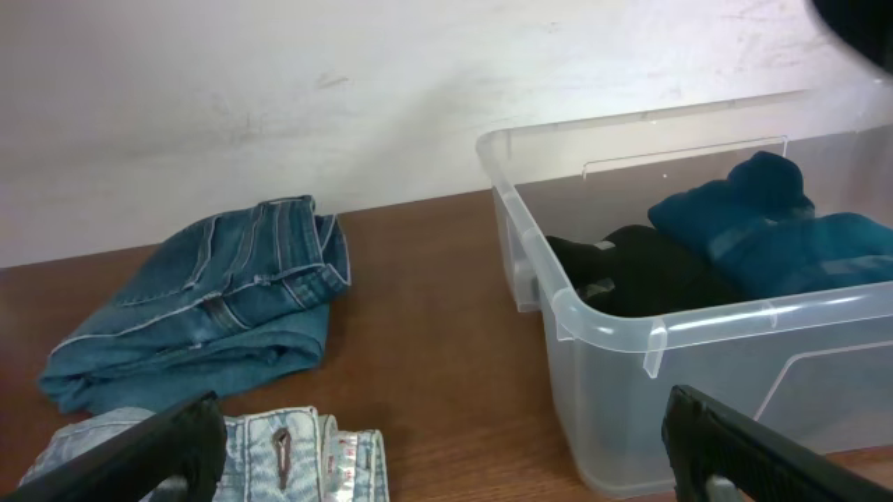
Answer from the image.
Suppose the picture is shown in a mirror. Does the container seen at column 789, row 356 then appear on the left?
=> yes
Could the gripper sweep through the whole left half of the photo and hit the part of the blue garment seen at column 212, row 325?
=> yes
